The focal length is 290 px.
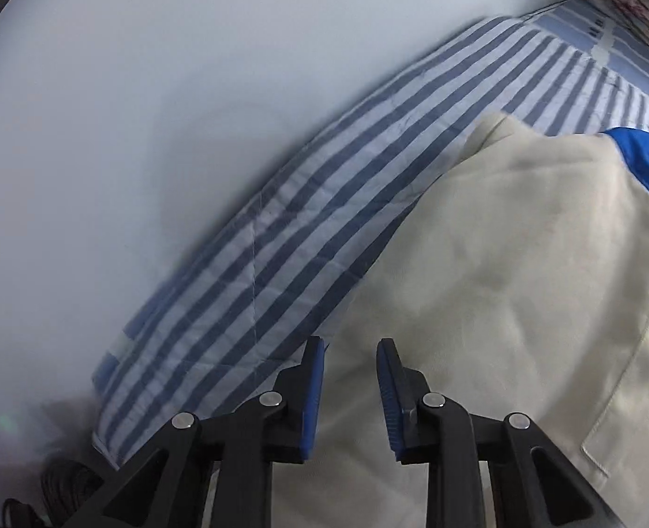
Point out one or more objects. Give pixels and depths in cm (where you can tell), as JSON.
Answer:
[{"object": "striped bed", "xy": [342, 178], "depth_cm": 17.4}, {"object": "jacket", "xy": [505, 295]}]

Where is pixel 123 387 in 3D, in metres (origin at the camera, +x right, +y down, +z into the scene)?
(-0.171, 0.102, 0.183)

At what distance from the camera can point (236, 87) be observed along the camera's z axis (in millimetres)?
155

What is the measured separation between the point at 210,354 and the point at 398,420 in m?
0.139

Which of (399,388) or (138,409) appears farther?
(138,409)

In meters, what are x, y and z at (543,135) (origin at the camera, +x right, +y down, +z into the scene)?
(0.150, -0.091, 0.142)

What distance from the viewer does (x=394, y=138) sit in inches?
6.81

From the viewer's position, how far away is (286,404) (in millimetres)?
80

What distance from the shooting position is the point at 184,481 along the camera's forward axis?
0.050m

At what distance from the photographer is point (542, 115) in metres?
0.147

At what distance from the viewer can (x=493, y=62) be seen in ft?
0.570

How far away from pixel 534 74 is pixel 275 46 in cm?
21.6

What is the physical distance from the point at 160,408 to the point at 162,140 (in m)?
0.187

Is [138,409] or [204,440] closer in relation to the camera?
[204,440]

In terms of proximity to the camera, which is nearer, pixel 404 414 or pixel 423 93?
pixel 404 414

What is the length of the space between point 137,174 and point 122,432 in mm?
205

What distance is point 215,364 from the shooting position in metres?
0.169

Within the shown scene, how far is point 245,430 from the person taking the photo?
67mm
